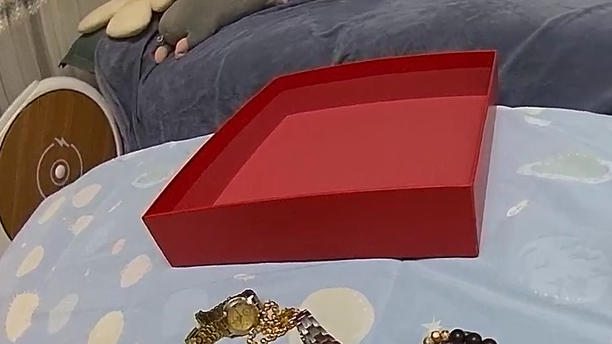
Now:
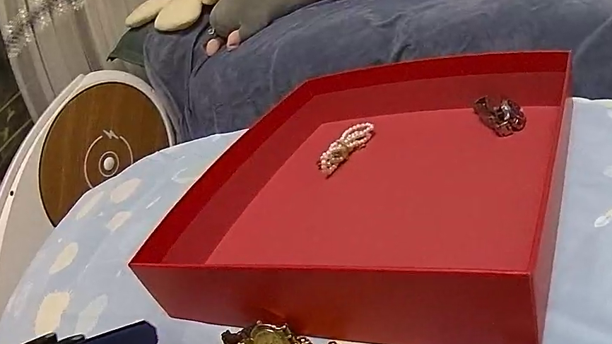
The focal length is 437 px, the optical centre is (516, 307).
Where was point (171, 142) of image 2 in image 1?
[120, 150]
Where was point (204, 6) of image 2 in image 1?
[154, 12]
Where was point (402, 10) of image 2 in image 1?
[344, 20]
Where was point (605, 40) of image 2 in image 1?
[534, 49]
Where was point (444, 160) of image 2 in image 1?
[382, 164]
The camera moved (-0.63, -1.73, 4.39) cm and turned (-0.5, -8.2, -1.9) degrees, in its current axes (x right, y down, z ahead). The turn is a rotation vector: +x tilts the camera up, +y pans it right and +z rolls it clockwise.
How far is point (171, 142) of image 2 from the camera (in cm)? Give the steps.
Match in image 1: (120, 150)
Lens distortion: too large to triangulate
Depth ≈ 90.0 cm
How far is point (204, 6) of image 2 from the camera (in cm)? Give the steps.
Match in image 1: (154, 12)
Lens distortion: too large to triangulate
Depth ≈ 78.5 cm
